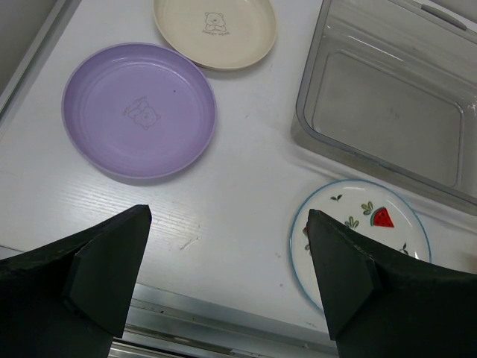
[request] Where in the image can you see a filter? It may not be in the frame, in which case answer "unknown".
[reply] unknown
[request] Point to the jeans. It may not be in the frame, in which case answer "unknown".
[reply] unknown
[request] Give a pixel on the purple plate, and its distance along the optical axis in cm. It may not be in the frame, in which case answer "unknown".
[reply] [139, 110], 41cm
